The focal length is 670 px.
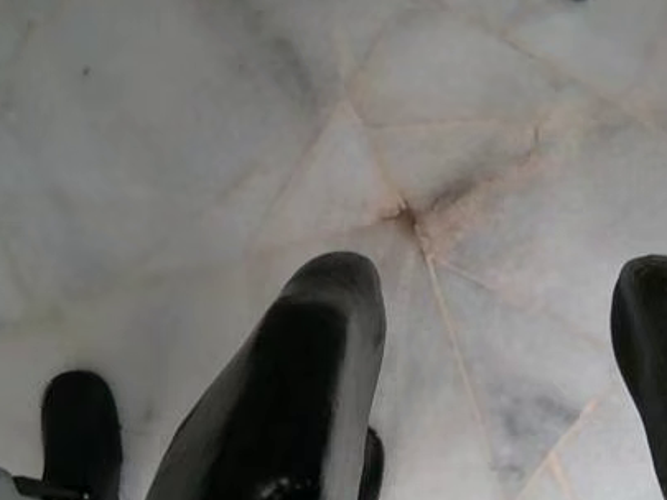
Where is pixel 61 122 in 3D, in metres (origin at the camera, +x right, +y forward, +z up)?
(-0.276, 0.721, 0.129)

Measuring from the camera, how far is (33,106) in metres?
0.726

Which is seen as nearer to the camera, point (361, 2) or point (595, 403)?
point (595, 403)

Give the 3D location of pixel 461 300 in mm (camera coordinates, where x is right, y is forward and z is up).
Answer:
(130, 664, -51)

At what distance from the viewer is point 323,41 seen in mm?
715

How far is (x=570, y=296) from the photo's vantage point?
657 mm

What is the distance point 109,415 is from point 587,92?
0.587 metres

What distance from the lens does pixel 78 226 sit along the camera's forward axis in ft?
2.308

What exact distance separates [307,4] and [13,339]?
45.4 centimetres

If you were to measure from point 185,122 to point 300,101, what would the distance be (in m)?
0.120

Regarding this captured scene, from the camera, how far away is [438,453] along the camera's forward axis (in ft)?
2.114

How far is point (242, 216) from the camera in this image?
692 mm

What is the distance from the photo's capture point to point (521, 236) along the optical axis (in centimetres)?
67.0

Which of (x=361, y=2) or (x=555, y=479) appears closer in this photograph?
(x=555, y=479)

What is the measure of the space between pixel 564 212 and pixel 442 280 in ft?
0.474

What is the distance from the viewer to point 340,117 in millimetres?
701

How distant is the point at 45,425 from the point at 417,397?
36.2 cm

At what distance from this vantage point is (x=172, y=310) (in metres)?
0.684

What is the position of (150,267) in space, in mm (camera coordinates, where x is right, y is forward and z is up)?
(-182, 692, -19)

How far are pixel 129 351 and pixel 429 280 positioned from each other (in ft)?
1.013
